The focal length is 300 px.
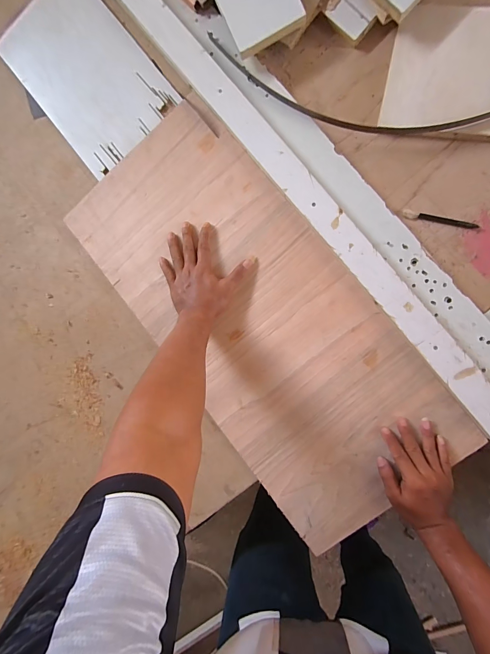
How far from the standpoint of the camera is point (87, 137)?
628mm

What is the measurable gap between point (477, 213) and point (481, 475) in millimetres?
1144

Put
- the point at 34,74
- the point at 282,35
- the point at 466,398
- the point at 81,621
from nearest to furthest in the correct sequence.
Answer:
the point at 81,621 → the point at 466,398 → the point at 282,35 → the point at 34,74

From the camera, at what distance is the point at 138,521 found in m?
0.226

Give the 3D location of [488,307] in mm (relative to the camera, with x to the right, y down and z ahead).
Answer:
(405, -32, 476)

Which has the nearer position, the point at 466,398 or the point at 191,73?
the point at 466,398

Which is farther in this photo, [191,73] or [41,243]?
[41,243]

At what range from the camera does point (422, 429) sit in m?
0.475

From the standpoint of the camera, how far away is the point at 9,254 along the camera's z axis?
67.6cm

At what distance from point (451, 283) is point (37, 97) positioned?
874mm

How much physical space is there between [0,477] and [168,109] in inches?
32.34

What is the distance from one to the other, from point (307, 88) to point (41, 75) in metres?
0.537

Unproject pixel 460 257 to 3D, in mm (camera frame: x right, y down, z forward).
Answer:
(360, -116, 483)

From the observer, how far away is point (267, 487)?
0.537 meters

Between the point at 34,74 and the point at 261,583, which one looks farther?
the point at 34,74

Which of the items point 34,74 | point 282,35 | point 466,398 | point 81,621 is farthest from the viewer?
point 34,74

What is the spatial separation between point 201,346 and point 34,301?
17.30 inches

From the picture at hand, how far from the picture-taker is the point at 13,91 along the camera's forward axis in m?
0.675

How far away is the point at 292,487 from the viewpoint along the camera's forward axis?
1.739ft

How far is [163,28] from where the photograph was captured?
0.551m

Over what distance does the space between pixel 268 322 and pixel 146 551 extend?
0.387m

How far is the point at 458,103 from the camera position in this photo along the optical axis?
1.506 ft

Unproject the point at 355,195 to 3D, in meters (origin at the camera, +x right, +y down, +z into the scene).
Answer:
(0.190, -0.222, 0.503)
